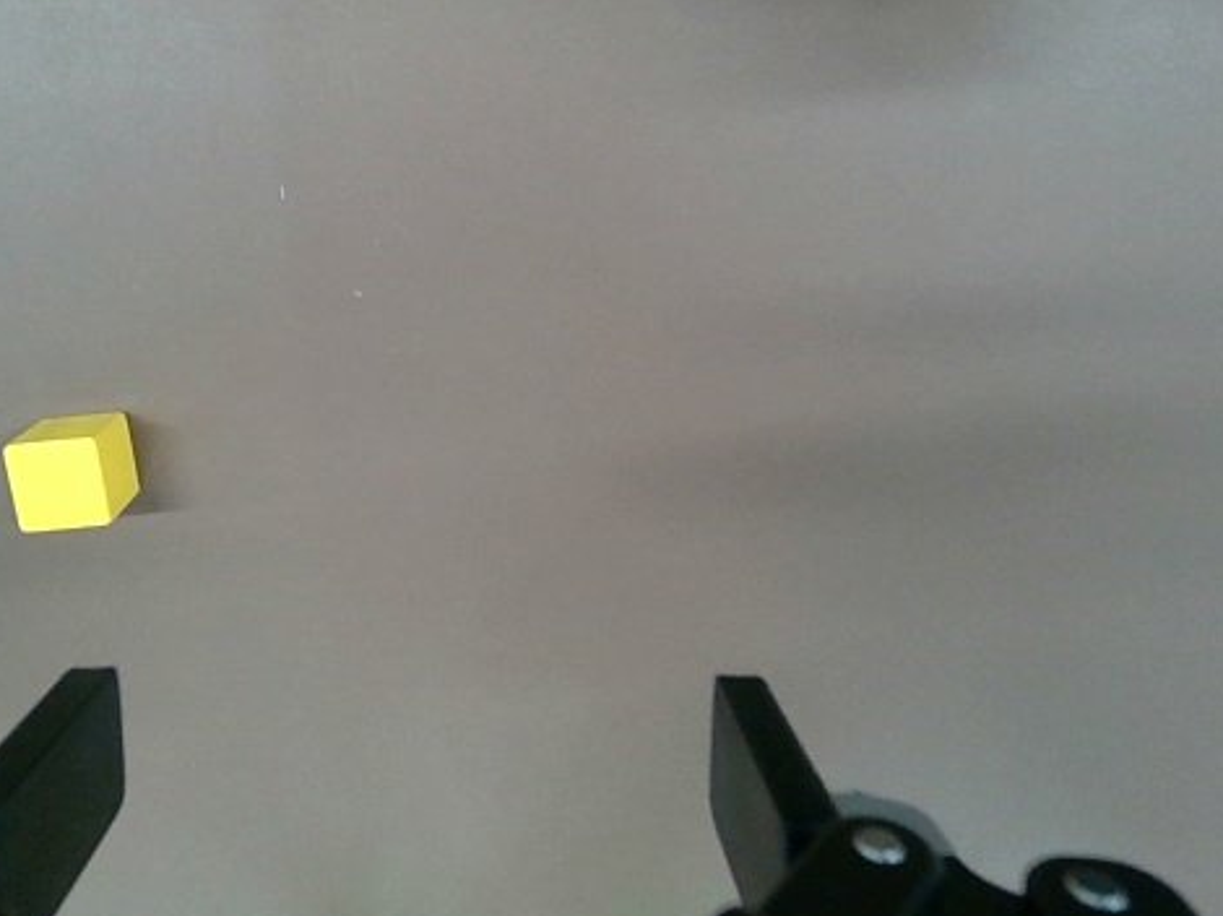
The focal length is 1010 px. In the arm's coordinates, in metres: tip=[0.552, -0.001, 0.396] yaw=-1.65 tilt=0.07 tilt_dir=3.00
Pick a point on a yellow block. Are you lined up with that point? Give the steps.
Yellow block: pixel (74, 474)
Where the gripper would land: (468, 311)
Offset right in the picture ≈ -0.204 m
Offset up in the picture ≈ -0.074 m
Picture right, in the arm's axes = (cos(yaw), sin(yaw)) = (cos(-1.65), sin(-1.65)) = (-0.079, -0.997)
Picture up, in the arm's axes = (-sin(yaw), cos(yaw)) = (0.997, -0.079)
Move = offset right * picture right + offset up * picture up = -0.204 * (-0.079, -0.997) + (-0.074) * (0.997, -0.079) = (-0.058, 0.209) m
New position = tip + move = (0.552, -0.001) + (-0.058, 0.209) = (0.494, 0.208) m
Length of the move = sqrt((-0.058)^2 + 0.209^2) = 0.217 m
Lined up (within 0.02 m)? 0.217 >= 0.02, so no
